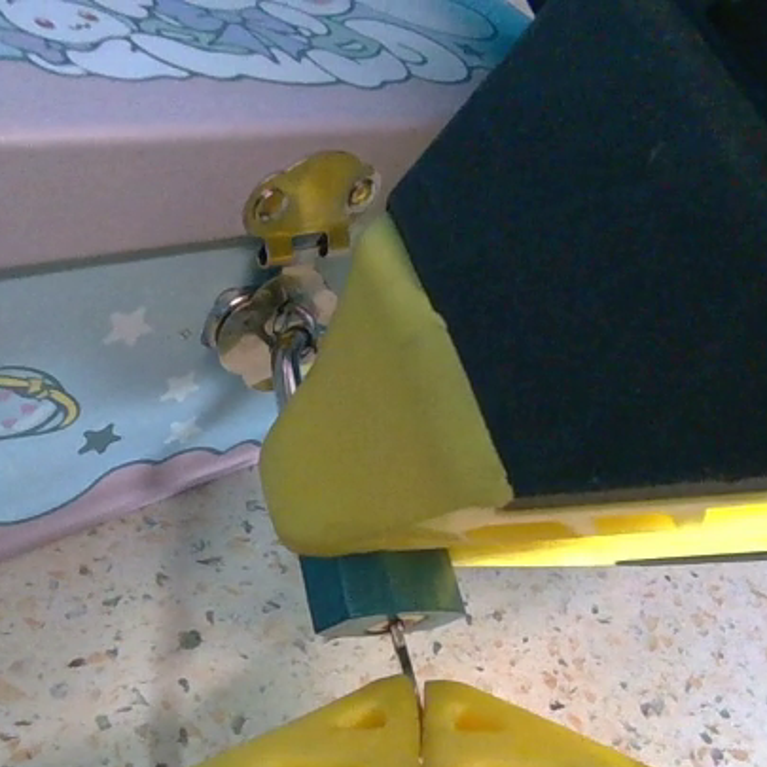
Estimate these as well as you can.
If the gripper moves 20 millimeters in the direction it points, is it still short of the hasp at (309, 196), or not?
Yes.
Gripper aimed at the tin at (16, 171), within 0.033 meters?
No.
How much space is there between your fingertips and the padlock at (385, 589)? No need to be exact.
Distance is 2 centimeters.
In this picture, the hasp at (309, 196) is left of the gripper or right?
My answer: left.
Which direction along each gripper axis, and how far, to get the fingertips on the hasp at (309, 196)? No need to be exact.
It's 2 centimeters to the left, 6 centimeters up and 3 centimeters forward.
